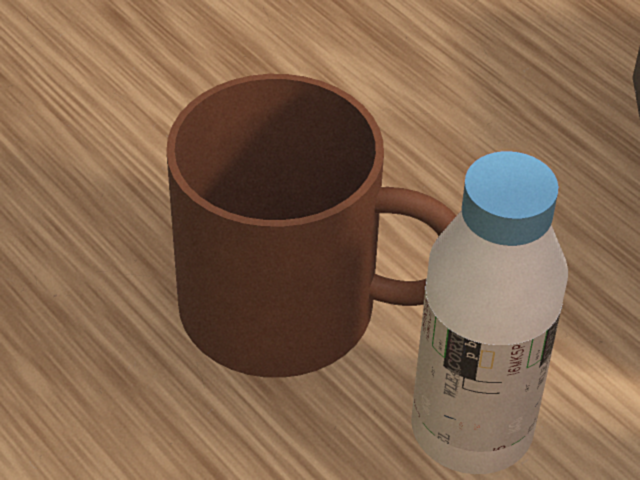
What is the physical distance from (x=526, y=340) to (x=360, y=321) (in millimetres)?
104

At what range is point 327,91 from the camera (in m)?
0.58

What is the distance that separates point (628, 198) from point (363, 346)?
0.14 metres

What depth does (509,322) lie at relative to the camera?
0.51 meters

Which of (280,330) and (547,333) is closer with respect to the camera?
(547,333)

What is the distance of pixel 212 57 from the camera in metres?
0.73

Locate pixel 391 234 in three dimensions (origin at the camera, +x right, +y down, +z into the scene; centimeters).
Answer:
(3.1, -0.2, 65.3)

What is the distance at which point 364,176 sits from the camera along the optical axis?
594mm

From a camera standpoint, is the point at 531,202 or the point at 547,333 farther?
the point at 547,333

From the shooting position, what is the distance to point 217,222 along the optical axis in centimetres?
54.2

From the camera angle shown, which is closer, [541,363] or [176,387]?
[541,363]

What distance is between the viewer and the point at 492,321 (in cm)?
50.6

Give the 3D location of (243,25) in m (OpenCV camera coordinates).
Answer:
(-0.037, -0.104, 0.744)

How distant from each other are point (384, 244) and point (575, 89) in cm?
13.6

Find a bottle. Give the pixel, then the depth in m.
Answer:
(490, 317), 0.505 m

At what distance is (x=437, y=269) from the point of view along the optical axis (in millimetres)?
514

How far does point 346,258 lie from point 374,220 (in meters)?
0.02

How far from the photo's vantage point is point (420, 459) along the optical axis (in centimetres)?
57.7
